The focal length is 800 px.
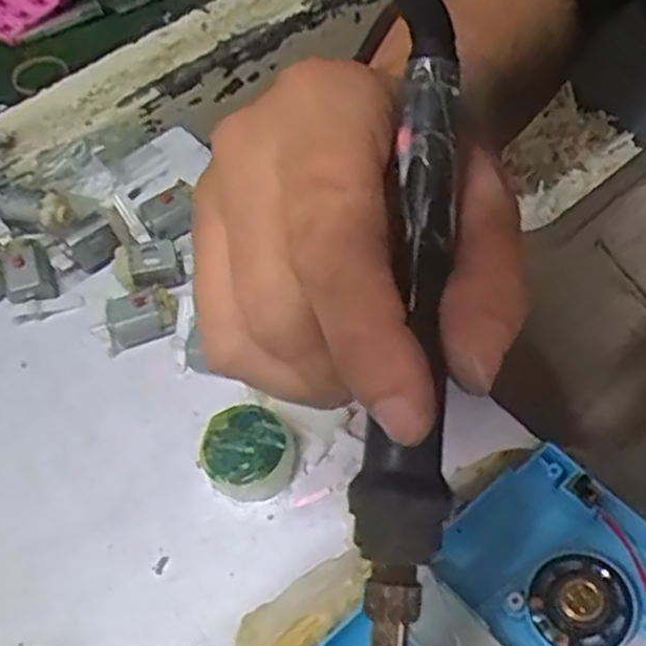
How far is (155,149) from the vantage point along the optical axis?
409 millimetres

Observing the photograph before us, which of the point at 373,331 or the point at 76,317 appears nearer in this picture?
the point at 373,331

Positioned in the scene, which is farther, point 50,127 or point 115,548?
point 50,127

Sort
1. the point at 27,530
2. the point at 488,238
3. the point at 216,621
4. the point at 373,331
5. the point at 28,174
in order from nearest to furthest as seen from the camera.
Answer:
the point at 373,331
the point at 488,238
the point at 216,621
the point at 27,530
the point at 28,174

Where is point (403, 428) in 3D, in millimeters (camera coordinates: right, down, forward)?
(17, 22, 163)

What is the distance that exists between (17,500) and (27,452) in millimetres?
20

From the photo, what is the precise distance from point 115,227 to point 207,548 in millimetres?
154

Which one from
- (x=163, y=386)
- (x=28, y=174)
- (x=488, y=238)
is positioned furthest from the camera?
(x=28, y=174)

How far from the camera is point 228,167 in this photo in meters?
0.199

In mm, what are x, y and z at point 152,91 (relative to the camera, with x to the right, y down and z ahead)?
(-85, -116, 418)

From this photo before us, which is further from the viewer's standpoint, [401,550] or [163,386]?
[163,386]

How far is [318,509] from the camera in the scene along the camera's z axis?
0.287 metres

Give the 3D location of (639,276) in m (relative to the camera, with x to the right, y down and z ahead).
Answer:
(0.157, -0.023, 0.394)

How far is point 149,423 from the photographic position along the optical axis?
31.9 centimetres

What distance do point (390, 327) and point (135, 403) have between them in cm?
19.0

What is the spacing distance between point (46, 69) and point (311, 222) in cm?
35.0

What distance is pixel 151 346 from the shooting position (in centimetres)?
33.8

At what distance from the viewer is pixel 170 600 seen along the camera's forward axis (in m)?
0.275

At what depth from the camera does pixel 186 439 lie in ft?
1.022

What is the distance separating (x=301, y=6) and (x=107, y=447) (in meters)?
0.268

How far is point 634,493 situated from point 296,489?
0.160 meters

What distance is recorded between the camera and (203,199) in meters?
0.207

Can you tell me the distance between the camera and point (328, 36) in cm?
46.6
